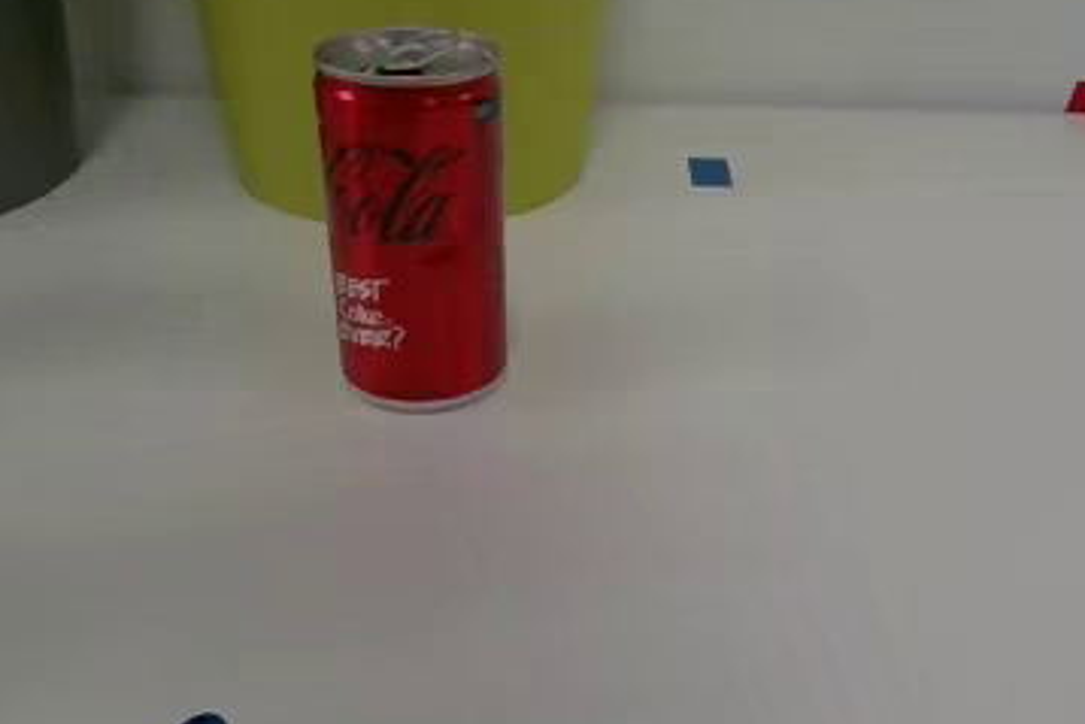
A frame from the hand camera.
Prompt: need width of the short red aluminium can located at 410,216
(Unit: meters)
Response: ~0.051 meters

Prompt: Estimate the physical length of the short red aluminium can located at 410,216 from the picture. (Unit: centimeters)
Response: ~11.0 centimeters

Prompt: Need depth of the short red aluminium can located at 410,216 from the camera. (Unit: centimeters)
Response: ~33.0 centimeters

